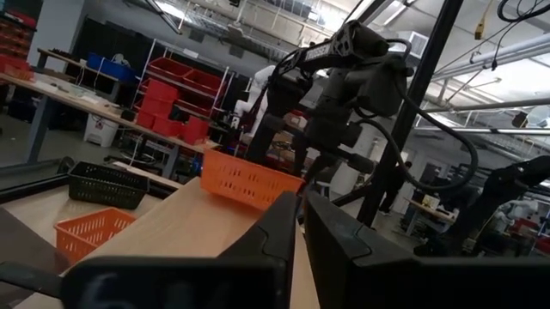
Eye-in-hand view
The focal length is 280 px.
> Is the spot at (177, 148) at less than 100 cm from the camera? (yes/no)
no
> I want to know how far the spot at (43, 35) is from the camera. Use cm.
385.3 cm
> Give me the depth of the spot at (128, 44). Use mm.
4089 mm
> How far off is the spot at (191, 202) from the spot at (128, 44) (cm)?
459.3 cm
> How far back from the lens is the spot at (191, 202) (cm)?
38.4 cm
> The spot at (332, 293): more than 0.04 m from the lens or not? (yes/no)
yes
